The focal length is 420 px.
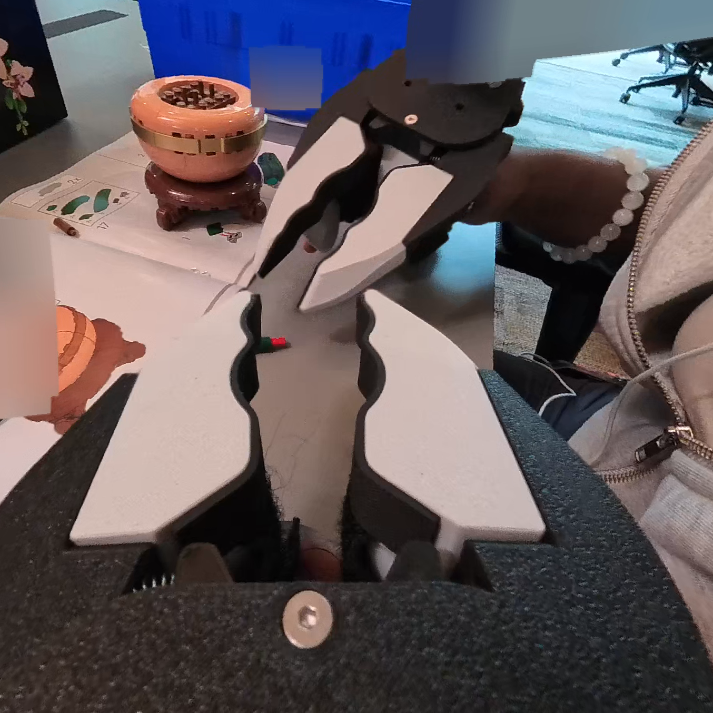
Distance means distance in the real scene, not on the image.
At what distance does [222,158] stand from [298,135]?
0.613 ft

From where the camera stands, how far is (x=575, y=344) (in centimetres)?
51.5

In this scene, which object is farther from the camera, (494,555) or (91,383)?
(91,383)

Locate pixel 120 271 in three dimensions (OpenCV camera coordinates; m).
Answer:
(-0.136, -0.050, 0.226)

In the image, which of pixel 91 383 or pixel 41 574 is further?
pixel 91 383

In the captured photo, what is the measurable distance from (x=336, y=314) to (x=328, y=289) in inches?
1.81

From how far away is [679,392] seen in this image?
0.622 ft

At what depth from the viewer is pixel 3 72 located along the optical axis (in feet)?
0.87

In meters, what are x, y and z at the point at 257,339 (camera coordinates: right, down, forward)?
(-0.030, -0.006, 0.123)

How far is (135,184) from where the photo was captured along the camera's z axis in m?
0.29

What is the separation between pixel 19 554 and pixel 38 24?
41.2 centimetres

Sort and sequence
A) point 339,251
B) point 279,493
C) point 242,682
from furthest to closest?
point 339,251, point 279,493, point 242,682

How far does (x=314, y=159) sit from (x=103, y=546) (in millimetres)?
195

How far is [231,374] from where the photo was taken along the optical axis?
9.1 cm

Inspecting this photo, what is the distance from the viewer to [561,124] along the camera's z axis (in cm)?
258.0

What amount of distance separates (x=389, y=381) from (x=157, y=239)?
22.4cm

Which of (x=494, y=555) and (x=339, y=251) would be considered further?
(x=339, y=251)

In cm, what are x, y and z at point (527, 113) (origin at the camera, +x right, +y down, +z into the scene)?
(103.4, -153.0, 265.5)

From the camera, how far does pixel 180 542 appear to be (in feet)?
0.21

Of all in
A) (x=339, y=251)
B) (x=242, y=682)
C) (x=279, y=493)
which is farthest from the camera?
(x=339, y=251)

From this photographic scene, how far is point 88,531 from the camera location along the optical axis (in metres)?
0.06

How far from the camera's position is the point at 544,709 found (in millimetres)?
48

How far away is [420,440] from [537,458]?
2.0 centimetres
